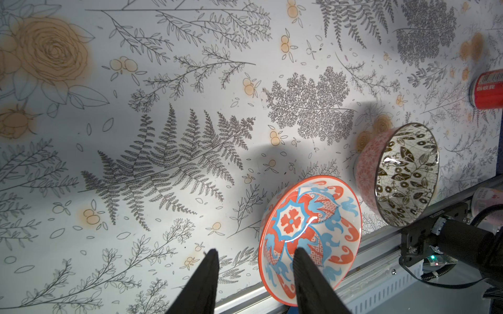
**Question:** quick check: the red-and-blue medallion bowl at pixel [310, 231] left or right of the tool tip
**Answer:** right

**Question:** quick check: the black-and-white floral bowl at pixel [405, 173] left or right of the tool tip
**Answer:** right

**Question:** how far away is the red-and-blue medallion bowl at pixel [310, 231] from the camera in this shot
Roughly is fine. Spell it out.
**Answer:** two hundred twenty-two millimetres

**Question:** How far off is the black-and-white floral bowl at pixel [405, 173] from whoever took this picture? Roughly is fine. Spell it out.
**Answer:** two hundred fifty-two millimetres

